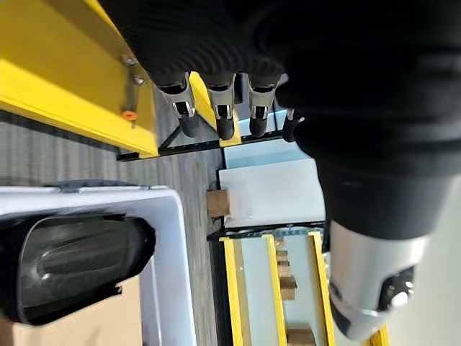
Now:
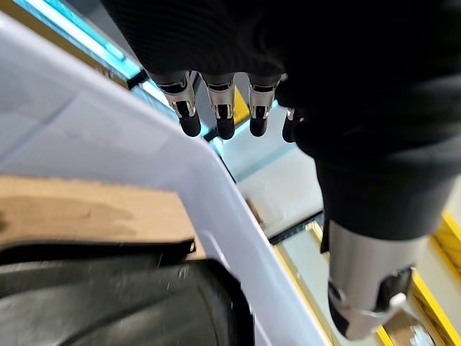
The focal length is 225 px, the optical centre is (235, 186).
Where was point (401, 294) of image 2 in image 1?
on the gripper
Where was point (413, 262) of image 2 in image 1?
on the gripper
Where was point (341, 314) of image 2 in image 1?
on the gripper
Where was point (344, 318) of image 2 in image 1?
on the gripper
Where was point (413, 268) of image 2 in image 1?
on the gripper
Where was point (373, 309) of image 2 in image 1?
on the gripper
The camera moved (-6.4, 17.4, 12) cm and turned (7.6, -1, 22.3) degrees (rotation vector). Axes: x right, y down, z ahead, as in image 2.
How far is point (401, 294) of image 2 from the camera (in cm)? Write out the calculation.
Same point in image 1: it moves with the camera, so can't triangulate
Depth ≈ 7.2 cm
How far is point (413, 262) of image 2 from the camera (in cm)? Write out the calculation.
Same point in image 1: it moves with the camera, so can't triangulate
Depth ≈ 6.6 cm
